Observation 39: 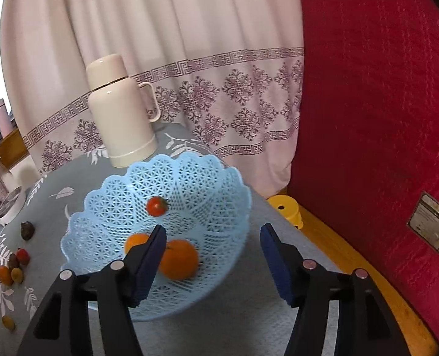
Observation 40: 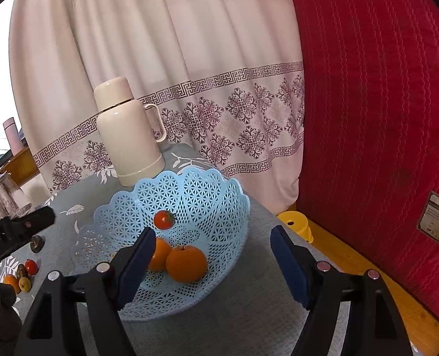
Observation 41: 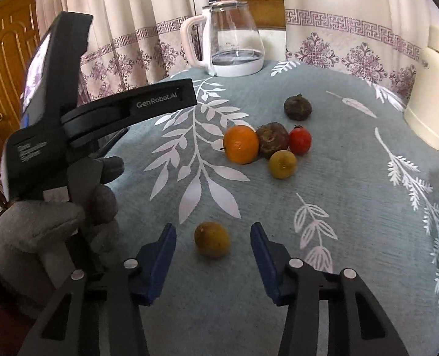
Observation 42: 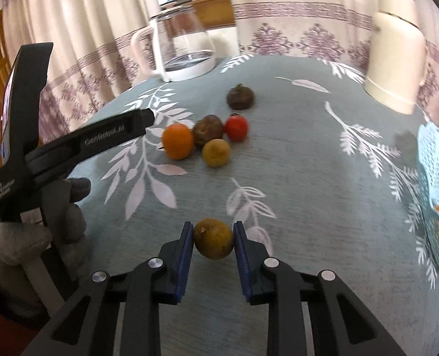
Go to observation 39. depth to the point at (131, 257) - 7.9 cm.
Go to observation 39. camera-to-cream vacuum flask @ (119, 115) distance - 32.8 cm.
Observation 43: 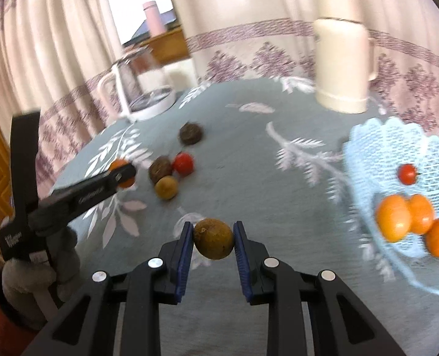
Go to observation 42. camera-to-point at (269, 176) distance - 17.1 cm.
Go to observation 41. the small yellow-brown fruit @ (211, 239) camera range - 12.7 cm.
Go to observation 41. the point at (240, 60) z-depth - 37.3 cm.
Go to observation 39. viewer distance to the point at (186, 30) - 51.1 cm.
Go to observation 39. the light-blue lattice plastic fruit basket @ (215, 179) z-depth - 22.6 cm.
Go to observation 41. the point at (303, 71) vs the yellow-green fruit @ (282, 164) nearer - The yellow-green fruit @ (282, 164).
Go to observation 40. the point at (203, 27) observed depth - 55.1 cm.
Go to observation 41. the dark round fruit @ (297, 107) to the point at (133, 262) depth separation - 16.1 cm.
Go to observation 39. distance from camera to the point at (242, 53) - 59.2 cm.
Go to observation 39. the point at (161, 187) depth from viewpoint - 26.0 cm.
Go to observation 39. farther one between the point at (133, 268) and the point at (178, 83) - The point at (178, 83).
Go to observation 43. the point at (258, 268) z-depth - 7.4 cm.
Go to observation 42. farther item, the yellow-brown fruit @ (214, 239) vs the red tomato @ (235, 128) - The red tomato.
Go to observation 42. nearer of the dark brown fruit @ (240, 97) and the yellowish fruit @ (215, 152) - The yellowish fruit.
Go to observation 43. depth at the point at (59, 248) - 11.6 cm.
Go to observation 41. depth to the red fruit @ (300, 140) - 18.6 cm.
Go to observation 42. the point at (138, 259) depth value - 13.4 cm.
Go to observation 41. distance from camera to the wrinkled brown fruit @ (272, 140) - 18.9 cm.
